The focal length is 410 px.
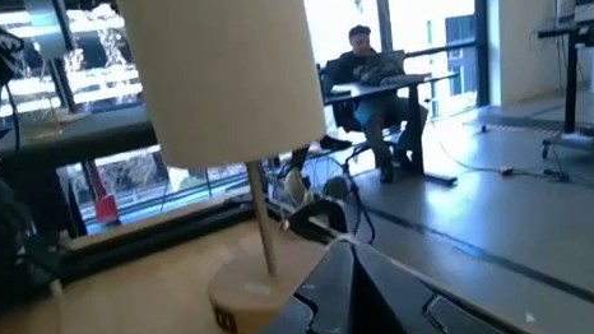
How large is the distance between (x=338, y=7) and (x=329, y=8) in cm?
9.4

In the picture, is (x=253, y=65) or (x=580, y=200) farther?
(x=580, y=200)

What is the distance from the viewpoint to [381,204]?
2.891 m

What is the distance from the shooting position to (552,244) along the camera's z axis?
201.2 cm

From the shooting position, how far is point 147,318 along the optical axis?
45.1 cm

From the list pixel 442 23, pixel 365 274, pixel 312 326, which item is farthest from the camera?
pixel 442 23

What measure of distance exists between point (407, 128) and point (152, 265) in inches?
119.22

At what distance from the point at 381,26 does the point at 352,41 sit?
0.928m

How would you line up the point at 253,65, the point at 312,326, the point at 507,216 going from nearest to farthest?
the point at 312,326
the point at 253,65
the point at 507,216

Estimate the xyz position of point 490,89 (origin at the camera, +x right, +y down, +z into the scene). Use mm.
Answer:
(2224, -885, 4673)

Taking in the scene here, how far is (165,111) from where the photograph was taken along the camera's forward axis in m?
0.337

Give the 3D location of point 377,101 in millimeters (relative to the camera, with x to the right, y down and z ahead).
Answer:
(643, -516, 3264)

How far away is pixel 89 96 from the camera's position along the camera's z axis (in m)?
3.160

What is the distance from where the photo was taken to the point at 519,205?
2.496 meters

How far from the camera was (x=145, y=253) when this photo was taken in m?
0.617

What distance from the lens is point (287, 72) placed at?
34.1 centimetres

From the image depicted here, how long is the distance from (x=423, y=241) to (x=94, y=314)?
6.738 feet

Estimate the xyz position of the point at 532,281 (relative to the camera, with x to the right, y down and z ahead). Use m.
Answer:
(1.050, 0.509, 1.758)

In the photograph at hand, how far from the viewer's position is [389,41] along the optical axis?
416.4 centimetres

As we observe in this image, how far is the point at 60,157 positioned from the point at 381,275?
1.002 m

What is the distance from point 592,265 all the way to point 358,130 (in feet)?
6.509

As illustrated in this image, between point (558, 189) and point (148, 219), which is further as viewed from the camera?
point (558, 189)

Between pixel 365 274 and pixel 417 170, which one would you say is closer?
pixel 365 274
